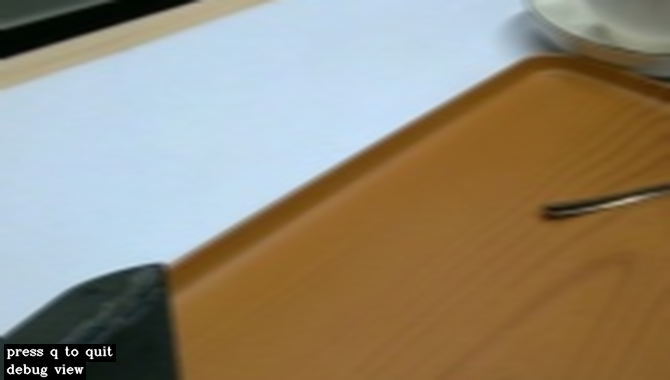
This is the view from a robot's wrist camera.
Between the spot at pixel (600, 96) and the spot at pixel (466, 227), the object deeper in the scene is the spot at pixel (600, 96).
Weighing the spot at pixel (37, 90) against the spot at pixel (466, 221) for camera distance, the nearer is the spot at pixel (466, 221).
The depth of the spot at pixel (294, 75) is 46 cm.
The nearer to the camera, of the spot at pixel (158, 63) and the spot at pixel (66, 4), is the spot at pixel (158, 63).
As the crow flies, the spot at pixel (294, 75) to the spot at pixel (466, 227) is 20 cm.
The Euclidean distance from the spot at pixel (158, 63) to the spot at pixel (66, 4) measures 112 cm.
